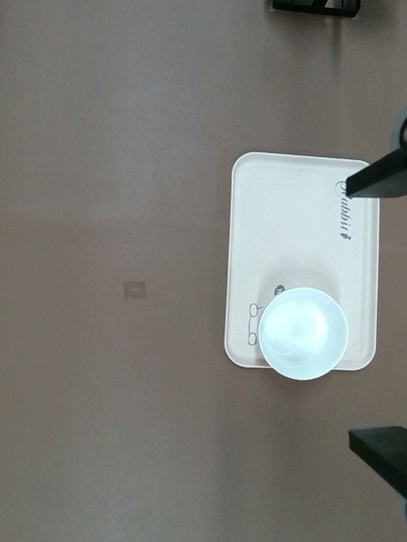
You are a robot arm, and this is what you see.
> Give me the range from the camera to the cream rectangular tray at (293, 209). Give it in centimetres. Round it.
Approximately 57 cm
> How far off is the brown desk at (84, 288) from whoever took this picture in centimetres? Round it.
Approximately 54 cm
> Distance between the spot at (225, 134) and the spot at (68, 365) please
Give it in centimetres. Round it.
Approximately 40 cm
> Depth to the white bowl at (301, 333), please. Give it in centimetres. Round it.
Approximately 54 cm
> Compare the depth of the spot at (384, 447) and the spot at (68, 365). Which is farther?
The spot at (68, 365)
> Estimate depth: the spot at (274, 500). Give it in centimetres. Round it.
Approximately 53 cm
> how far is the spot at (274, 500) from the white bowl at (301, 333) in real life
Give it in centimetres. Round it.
Approximately 24 cm
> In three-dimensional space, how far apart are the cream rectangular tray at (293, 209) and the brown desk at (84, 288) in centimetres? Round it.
Approximately 32 cm
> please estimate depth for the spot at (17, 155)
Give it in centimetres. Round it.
Approximately 55 cm
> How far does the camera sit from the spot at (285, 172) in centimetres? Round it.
Approximately 57 cm
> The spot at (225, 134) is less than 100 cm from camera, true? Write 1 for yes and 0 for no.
1
